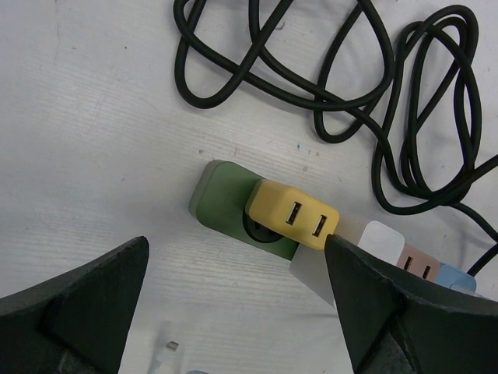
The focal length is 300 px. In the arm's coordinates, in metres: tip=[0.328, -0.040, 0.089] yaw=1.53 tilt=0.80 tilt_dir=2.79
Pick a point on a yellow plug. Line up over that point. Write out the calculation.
Yellow plug: pixel (292, 222)
Spot straight below the gripper: (215, 220)
Error right in the picture ≈ 0.032 m
Error up in the picture ≈ 0.005 m
Picture right, in the arm's axes = (cos(yaw), sin(yaw)) = (cos(1.53), sin(1.53)) = (0.041, 0.999)
Picture up, in the arm's axes = (-sin(yaw), cos(yaw)) = (-0.999, 0.041)
Move = error right · picture right + error up · picture up = 0.032 · (0.041, 0.999) + 0.005 · (-0.999, 0.041) = (-0.004, 0.032) m
Goal = tip + move = (0.328, -0.040) + (-0.004, 0.032) = (0.324, -0.008) m
Distance to move = √((-0.004)² + 0.032²) = 0.032 m
Lined up before moving (within 0.02 m)? 0.032 ≥ 0.02, so no
